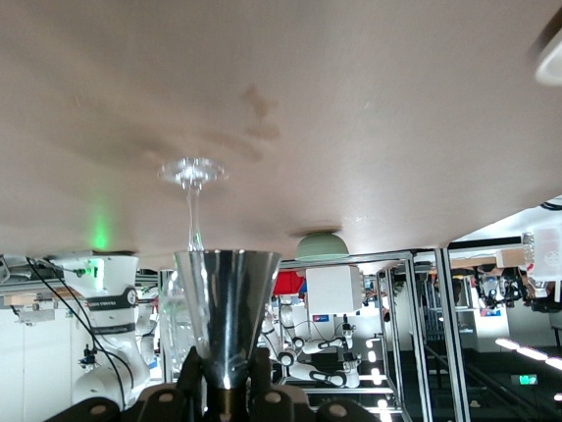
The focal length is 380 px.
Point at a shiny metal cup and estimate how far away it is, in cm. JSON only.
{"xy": [228, 284], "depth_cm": 13.1}
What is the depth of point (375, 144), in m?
0.358
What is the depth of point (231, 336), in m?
0.134
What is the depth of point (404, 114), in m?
0.297
